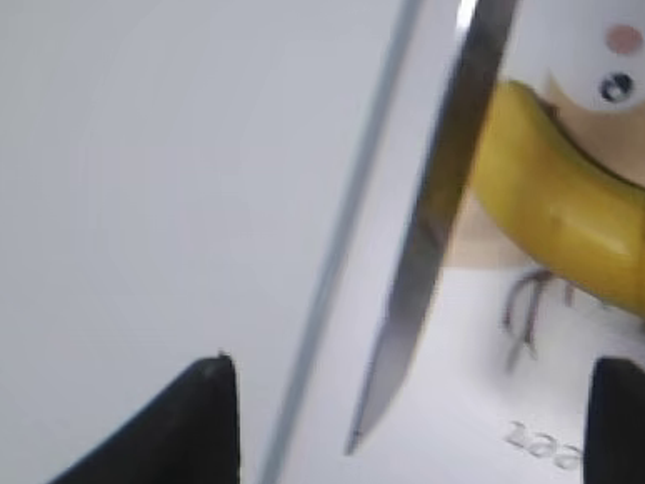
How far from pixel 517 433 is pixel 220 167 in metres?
0.151

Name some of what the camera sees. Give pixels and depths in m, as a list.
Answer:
- banana (584, 209): 0.241 m
- knife blade (477, 110): 0.267 m

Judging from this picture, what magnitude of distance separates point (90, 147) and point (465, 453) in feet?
0.649

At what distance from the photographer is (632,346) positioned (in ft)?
0.854

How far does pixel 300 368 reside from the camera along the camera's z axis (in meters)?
0.306

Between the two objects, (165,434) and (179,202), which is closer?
(165,434)

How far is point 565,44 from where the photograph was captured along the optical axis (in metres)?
0.269

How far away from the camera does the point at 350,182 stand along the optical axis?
11.80 inches

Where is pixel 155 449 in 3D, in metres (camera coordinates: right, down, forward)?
(-0.018, 0.023, 0.093)

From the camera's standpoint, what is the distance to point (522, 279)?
10.80 inches

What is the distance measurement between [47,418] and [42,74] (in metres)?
0.145

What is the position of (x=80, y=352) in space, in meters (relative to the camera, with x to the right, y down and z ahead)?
(-0.099, 0.045, 0.352)

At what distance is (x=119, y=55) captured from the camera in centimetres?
35.0

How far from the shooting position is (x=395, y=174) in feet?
0.959

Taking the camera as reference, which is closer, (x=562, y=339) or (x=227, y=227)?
(x=562, y=339)

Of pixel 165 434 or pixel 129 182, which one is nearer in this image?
pixel 165 434

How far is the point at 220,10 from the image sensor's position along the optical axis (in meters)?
0.331

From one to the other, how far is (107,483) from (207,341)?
241 mm
